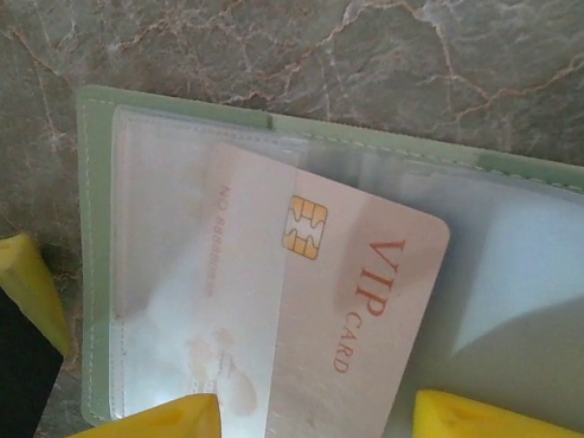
Prompt: Estimate the extra distance from the camera to the card holder at (95, 211) compared with the credit cards at (344, 313). Measure in centimeters. Number only.
Response: 4.7

Prompt: How far is it from the credit cards at (344, 313) over to the card holder at (95, 211) in centimeters? Number only.
Response: 8.7

Prompt: camera-to-pixel (94, 158) minus camera-to-pixel (325, 71) in centimeters? Number only.
Response: 4.2

Prompt: How far does pixel (102, 113) lie from the point of view of this shot in centimeters? Number only.
Response: 13.5

Prompt: Give the depth of pixel (447, 336) relative to the camera. Measure in centimeters. Number only.
Response: 9.0

